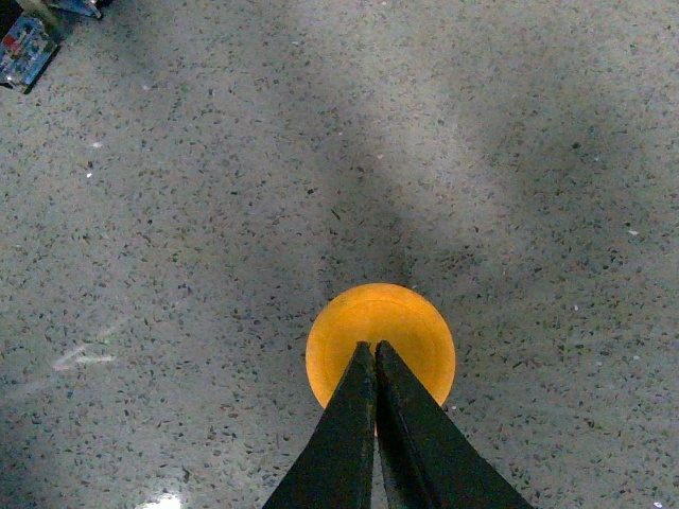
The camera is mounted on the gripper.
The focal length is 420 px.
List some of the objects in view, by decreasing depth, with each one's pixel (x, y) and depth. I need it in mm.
- blue box: [25, 50], 211 mm
- orange round disc: [372, 313], 108 mm

